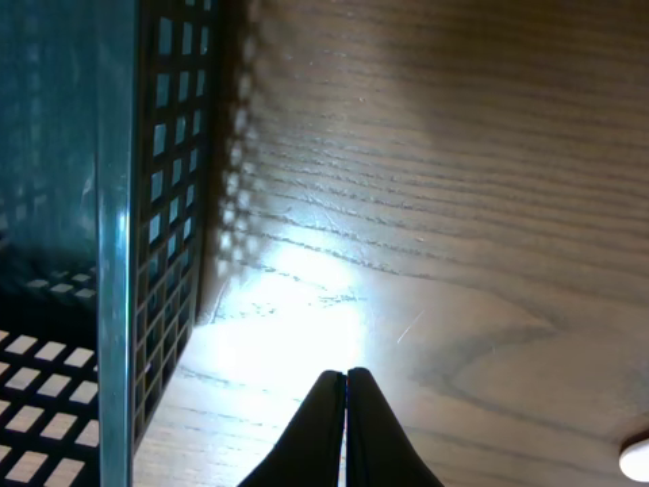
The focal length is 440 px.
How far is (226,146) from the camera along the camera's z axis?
167 millimetres

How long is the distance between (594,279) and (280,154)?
13.2 centimetres

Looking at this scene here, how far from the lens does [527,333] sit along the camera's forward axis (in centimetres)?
18.1

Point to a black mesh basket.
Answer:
(118,176)

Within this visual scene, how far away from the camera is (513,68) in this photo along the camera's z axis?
145 mm

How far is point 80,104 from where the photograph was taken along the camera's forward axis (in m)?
0.17

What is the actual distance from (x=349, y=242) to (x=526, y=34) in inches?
3.76

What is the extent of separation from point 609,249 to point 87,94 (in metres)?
0.20

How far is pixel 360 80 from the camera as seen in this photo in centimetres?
15.2

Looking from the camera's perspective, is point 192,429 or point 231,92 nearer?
point 231,92

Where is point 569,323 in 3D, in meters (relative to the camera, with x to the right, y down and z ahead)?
(0.102, 0.033, 0.177)

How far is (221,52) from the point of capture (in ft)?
0.49

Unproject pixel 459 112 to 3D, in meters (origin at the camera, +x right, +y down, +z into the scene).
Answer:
(0.047, -0.046, 0.152)

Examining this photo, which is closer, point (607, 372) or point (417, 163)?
point (417, 163)

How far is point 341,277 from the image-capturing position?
0.18m

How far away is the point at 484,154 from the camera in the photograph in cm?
15.6

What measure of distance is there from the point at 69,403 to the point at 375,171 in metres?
0.14

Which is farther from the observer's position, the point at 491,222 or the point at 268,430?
the point at 268,430
